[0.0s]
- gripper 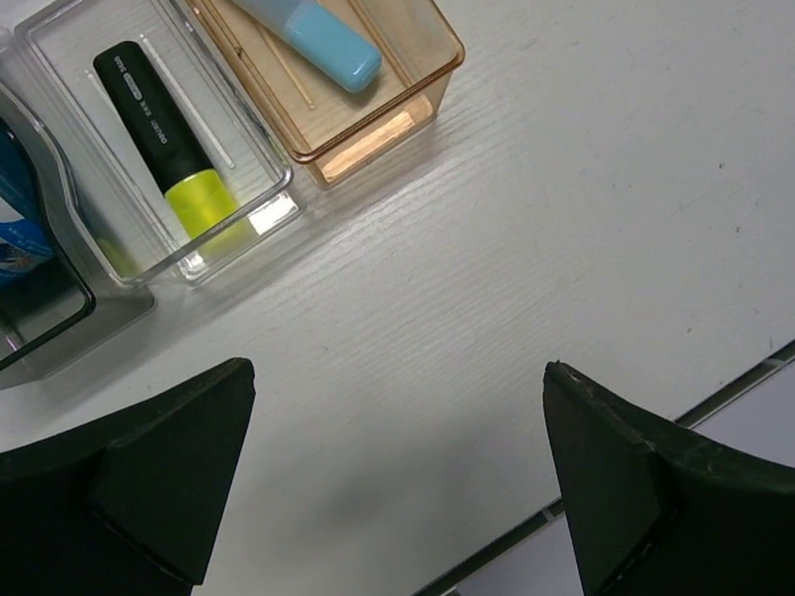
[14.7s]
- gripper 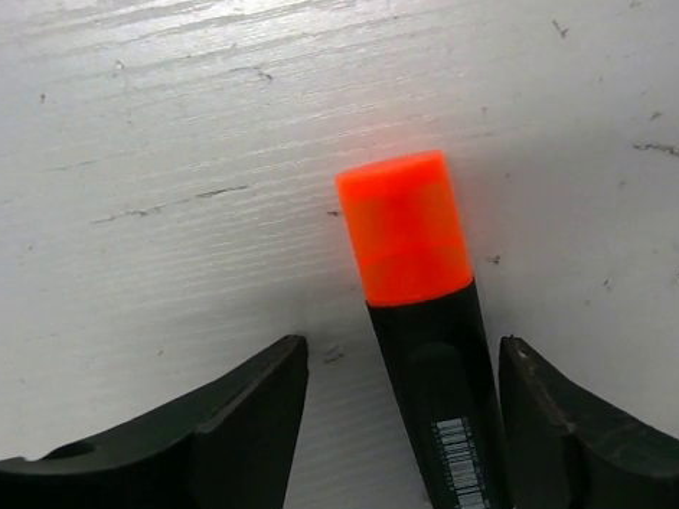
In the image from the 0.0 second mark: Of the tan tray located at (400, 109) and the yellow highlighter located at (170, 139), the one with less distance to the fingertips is the tan tray.
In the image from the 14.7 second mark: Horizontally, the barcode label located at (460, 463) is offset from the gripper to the right.
